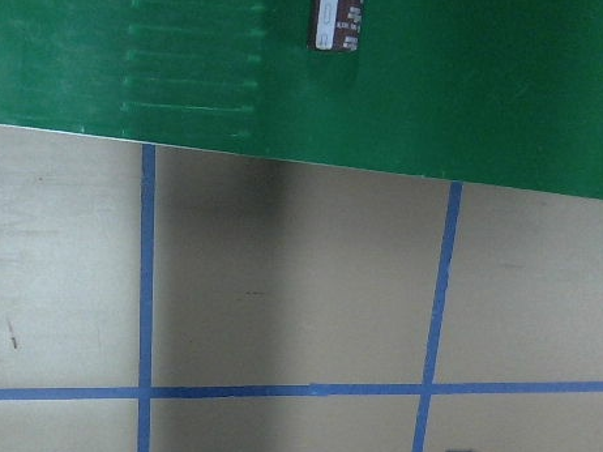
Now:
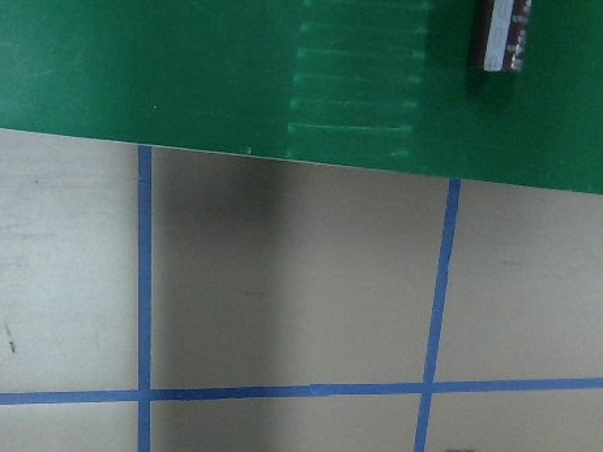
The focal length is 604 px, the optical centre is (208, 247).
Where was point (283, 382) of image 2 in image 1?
[283, 381]
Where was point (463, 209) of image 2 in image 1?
[464, 212]
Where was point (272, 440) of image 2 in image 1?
[271, 440]
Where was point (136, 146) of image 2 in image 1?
[139, 145]
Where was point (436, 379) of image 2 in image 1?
[435, 380]
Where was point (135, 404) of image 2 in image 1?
[135, 401]
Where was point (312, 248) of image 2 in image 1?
[314, 249]
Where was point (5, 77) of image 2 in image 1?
[12, 74]
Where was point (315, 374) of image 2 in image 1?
[315, 374]
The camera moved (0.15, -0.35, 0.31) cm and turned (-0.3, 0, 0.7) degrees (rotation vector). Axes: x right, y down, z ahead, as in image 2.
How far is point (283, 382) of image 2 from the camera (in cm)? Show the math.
Same point in image 1: (283, 381)
Lens distortion: small
Corrected for the turn = (283, 381) rotated by (0.3, 0, -0.7) degrees = (285, 377)
Disparity in y = 377 − 382 = -5 px, too small to triangulate
Depth by eye ≈ 50.5 cm
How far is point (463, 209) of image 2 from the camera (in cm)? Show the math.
Same point in image 1: (464, 212)
Lens distortion: small
Corrected for the turn = (464, 212) rotated by (0.3, 0, -0.7) degrees = (464, 206)
Disparity in y = 206 − 209 = -3 px, too small to triangulate
Depth by eye ≈ 48.2 cm
